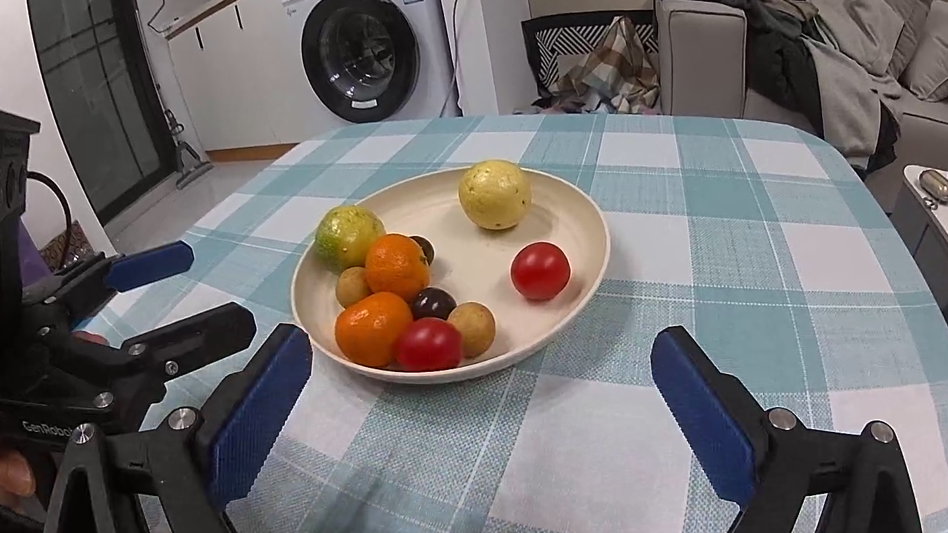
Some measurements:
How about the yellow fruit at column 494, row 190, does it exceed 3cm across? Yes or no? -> yes
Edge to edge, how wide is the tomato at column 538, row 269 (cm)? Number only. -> 3.2
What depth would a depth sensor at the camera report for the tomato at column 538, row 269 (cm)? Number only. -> 21.3
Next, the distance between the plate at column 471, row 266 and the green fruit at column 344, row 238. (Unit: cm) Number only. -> 8.1
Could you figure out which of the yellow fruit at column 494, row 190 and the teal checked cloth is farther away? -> yellow fruit
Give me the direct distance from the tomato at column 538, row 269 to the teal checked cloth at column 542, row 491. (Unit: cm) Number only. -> 11.2
